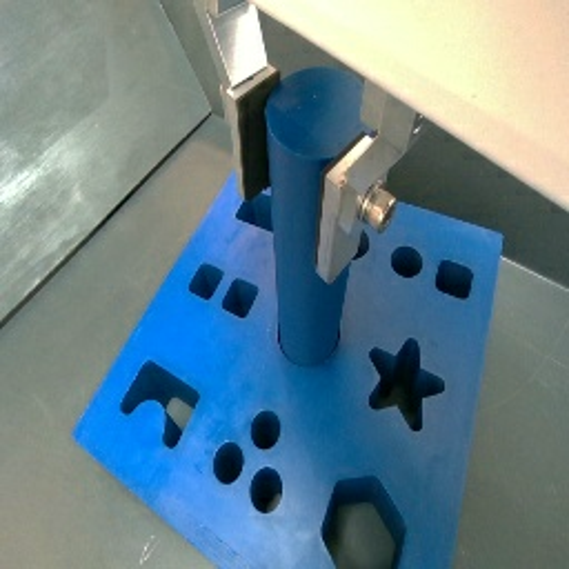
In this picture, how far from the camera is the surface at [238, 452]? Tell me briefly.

The depth is 21.6 cm.

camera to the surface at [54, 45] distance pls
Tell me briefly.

That's 39.2 cm.

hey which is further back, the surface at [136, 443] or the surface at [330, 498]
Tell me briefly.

The surface at [136, 443].

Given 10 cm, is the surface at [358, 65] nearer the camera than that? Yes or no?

Yes.

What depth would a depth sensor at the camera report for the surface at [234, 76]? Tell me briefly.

Looks like 12.5 cm.

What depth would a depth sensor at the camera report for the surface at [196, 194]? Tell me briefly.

About 39.9 cm from the camera.

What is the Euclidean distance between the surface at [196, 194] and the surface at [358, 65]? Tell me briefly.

They're about 34.5 cm apart.

